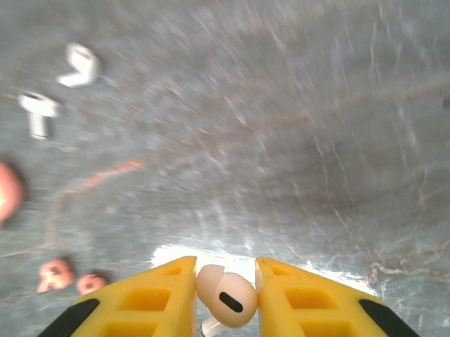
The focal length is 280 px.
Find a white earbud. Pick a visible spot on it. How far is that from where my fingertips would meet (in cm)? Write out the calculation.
Where the fingertips would meet: at (228, 269), depth ≈ 9.3 cm
White earbud: at (81, 59), depth ≈ 18.2 cm
Ahead = object depth - fingertip depth = 18.2 - 9.3 = 8.9 cm
Right of the fingertips ≈ -9.8 cm
Down from the fingertips ≈ -10.7 cm
Total distance = √(ahead² + right² + down²) = √(8.9² + (-9.8)² + (-10.7)²) = 17.0 cm
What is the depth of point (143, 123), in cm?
18.3
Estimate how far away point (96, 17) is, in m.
0.192
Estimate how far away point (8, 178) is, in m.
0.208
